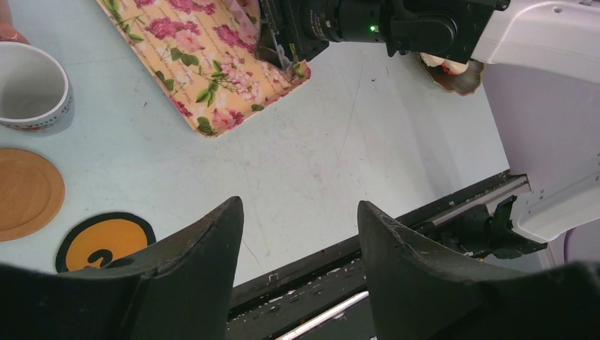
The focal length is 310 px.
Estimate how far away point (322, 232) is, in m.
0.46
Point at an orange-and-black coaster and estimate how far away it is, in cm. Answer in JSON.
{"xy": [103, 240], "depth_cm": 32.4}
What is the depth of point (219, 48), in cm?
42.5
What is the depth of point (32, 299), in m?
0.04
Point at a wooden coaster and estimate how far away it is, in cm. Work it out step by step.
Position in the image: (24, 192)
Edges: (32, 152), (32, 232)
Apparent size = 232 - 152 = 80 px
Actual size ≈ 8.0 cm
Depth = focal length * actual size / apparent size = 310 * 8.0 / 80 = 31.0 cm
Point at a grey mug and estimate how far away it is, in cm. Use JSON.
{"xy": [31, 89], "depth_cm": 29.6}
